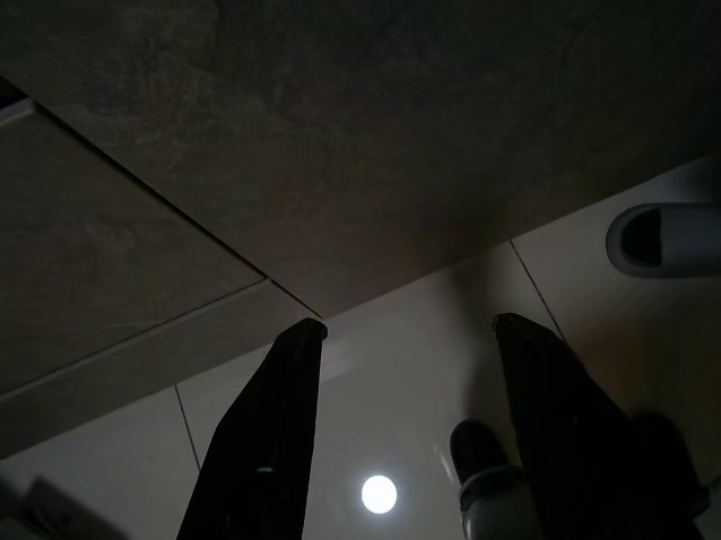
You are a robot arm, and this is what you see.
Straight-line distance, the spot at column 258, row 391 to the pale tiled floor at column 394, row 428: 0.625 m.
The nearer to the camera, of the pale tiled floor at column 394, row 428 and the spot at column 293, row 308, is the spot at column 293, row 308.
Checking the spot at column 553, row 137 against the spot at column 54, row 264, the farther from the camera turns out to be the spot at column 553, row 137.
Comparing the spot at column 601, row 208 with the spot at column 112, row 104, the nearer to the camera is the spot at column 112, row 104.
